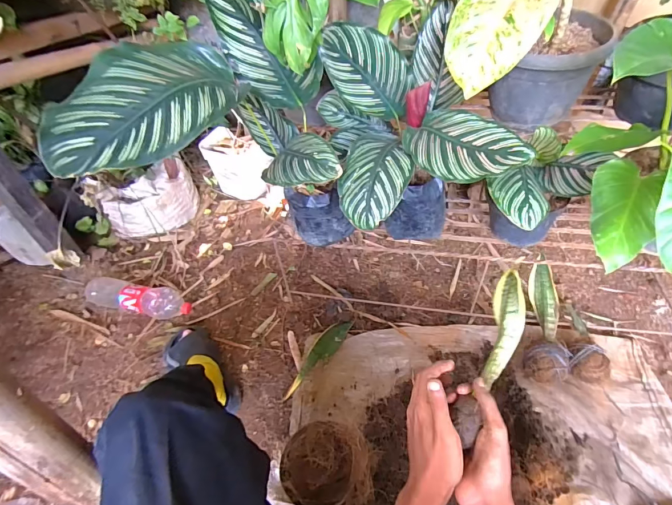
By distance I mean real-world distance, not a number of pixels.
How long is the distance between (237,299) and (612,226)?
0.98 meters

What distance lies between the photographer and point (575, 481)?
69.0 cm

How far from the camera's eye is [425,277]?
44.46 inches

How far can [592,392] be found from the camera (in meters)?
0.82

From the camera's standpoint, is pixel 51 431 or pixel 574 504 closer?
pixel 51 431

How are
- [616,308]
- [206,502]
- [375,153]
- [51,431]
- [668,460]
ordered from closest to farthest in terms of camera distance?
[206,502], [51,431], [375,153], [668,460], [616,308]

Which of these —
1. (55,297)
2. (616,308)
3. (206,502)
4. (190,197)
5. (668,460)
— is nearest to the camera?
(206,502)

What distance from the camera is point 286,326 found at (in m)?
1.04

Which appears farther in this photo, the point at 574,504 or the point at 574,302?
the point at 574,302

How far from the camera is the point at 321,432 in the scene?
2.331ft

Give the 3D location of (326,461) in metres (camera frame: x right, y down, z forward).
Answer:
(-0.013, 0.382, 0.681)

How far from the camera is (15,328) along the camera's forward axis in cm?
114.4

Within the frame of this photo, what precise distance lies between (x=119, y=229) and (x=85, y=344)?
1.371ft

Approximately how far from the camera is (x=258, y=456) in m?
0.48

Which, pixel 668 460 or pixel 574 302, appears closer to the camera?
pixel 668 460

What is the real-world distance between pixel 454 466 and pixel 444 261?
0.85m

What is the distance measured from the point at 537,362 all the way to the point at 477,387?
0.47m

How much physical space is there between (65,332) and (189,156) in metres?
0.86

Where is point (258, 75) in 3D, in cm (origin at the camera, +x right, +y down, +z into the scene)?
(-13.1, -30.7, 61.1)

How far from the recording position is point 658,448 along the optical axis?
0.73m

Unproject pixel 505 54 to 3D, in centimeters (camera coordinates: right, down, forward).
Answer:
(24.9, -28.9, 48.8)

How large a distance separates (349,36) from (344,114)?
0.557 feet

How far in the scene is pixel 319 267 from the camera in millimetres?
1199
